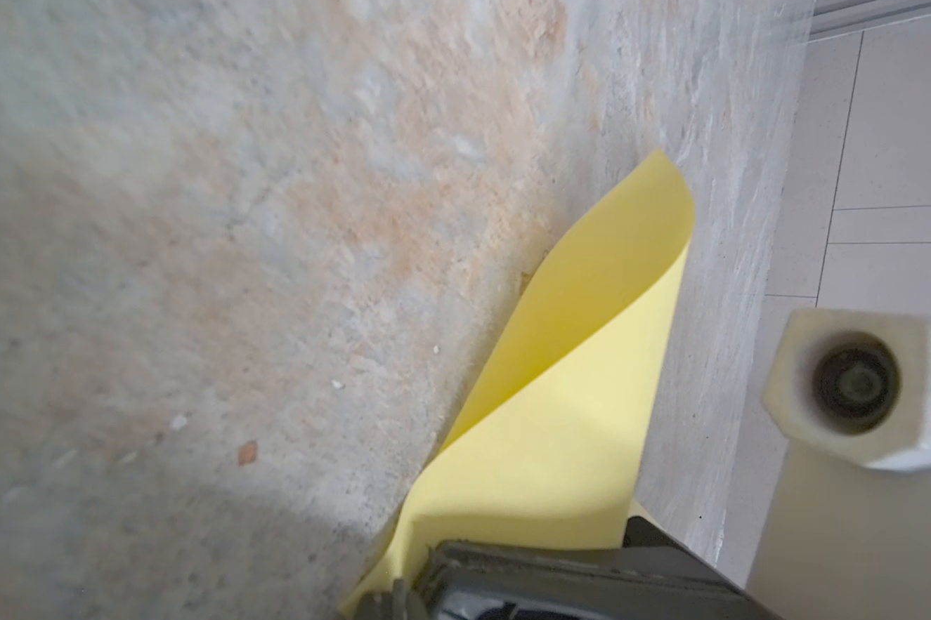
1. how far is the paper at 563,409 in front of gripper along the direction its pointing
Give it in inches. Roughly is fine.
1 in
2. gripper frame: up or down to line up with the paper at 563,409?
up
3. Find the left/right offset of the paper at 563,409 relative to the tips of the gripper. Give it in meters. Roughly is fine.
right 0.04 m
